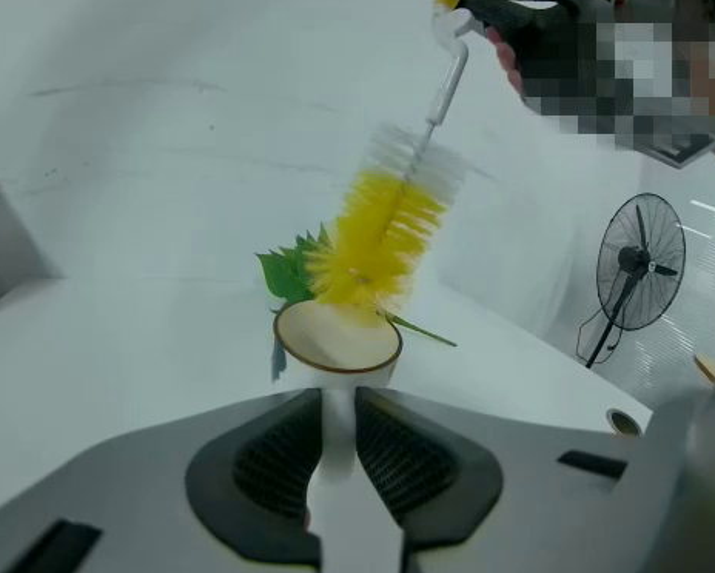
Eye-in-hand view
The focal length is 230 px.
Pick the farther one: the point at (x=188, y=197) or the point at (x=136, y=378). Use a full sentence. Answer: From the camera's viewpoint, the farther of the point at (x=188, y=197) and the point at (x=136, y=378) is the point at (x=188, y=197).
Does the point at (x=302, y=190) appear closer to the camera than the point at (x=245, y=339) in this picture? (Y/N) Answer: N.
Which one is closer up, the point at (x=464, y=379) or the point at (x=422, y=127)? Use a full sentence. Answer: Looking at the point at (x=464, y=379) and the point at (x=422, y=127), the camera sits closer to the point at (x=464, y=379).
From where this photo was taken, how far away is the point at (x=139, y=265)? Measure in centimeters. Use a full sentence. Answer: Relative to the camera, the point at (x=139, y=265) sits at a depth of 29.5 cm.
